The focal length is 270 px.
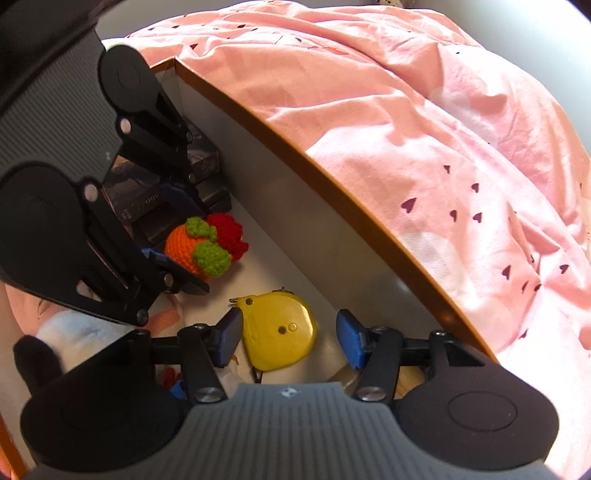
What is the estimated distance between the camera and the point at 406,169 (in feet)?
0.71

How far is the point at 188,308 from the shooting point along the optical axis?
0.19 meters

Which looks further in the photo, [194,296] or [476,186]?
[476,186]

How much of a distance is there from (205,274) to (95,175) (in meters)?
0.09

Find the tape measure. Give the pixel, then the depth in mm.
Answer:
(281, 332), 177 mm

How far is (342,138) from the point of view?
239mm

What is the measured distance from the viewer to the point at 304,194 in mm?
135

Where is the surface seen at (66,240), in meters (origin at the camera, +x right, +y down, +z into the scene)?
(-0.081, -0.003, 0.075)

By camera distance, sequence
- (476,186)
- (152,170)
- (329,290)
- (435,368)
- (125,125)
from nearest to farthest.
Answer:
(435,368), (125,125), (152,170), (329,290), (476,186)

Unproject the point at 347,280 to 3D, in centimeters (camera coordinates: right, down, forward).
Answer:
(3.2, 1.8, 15.6)

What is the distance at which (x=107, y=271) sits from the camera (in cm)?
9.3

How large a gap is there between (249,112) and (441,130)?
30.6 cm

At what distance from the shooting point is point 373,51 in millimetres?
357

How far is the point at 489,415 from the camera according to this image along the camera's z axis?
4.0 centimetres

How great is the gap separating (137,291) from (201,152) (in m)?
0.12

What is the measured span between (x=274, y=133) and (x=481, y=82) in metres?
0.40

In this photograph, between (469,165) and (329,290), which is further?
(469,165)

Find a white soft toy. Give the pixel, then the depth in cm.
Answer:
(81,332), 11.2 cm

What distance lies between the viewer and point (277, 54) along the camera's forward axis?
253mm
